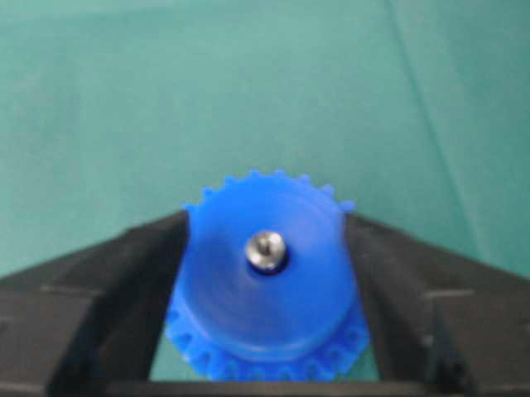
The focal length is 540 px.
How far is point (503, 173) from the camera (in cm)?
22.9
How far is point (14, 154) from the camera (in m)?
0.239
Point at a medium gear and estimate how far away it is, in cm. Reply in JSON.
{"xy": [267, 285], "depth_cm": 16.5}
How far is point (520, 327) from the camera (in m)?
0.084
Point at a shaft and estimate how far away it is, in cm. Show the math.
Pixel: (265, 249)
Opposite edges: (266, 231), (266, 273)
Apparent size = 273 - 231 = 42 px
Actual size: about 1.3 cm
Depth = focal length * actual size / apparent size = 540 * 1.3 / 42 = 16.7 cm
